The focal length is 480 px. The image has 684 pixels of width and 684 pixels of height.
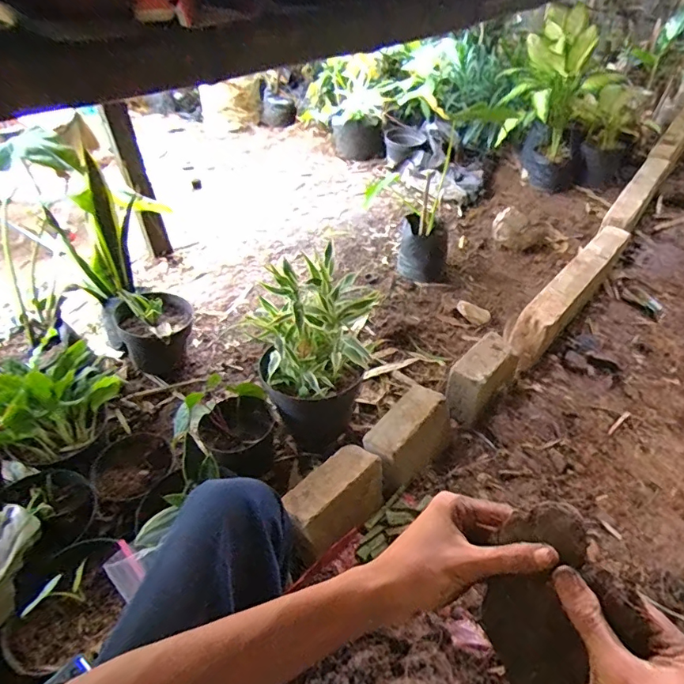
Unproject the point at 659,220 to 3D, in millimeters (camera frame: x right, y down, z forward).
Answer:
(1096, -420, 1654)

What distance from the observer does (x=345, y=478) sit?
2.561ft

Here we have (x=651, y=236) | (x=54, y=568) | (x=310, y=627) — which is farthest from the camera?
(x=651, y=236)

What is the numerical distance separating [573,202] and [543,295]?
3.100 ft

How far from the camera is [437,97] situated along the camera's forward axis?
1975 millimetres

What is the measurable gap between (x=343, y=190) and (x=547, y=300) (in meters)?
1.068

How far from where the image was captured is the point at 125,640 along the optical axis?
0.374 meters

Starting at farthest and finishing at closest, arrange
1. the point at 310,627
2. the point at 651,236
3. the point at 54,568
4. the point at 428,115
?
the point at 428,115, the point at 651,236, the point at 54,568, the point at 310,627

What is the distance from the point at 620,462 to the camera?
95.3cm

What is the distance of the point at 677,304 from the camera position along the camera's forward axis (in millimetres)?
1300

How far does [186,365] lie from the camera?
1.147 metres

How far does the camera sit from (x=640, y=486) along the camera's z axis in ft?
2.996

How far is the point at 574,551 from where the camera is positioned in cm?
32.3

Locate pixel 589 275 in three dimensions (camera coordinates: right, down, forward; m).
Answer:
(0.624, -0.167, 1.204)

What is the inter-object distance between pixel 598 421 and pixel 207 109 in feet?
7.354

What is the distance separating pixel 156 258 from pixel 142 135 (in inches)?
42.51

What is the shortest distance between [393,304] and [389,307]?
2.3 centimetres

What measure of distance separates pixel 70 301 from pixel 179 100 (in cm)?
166.4

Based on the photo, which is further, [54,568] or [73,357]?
[73,357]

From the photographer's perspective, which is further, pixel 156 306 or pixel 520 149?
pixel 520 149

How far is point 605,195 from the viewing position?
1857 millimetres

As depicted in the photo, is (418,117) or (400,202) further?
(418,117)

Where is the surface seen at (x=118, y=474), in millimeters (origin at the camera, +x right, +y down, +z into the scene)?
(-398, 236, 848)
